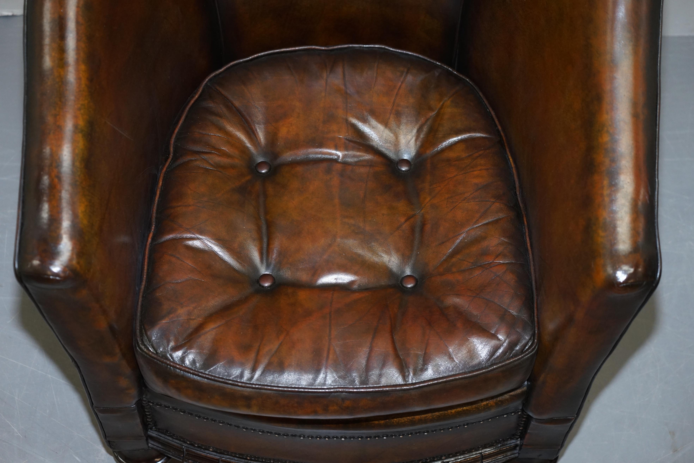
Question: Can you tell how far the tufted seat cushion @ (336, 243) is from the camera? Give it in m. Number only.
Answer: 1.52

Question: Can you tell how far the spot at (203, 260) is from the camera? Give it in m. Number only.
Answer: 1.50

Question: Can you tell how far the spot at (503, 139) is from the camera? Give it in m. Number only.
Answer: 1.60

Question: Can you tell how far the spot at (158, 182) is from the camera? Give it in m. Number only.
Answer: 1.56

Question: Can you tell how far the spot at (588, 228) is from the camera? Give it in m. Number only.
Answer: 1.35

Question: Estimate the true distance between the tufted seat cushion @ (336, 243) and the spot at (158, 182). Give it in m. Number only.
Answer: 0.25

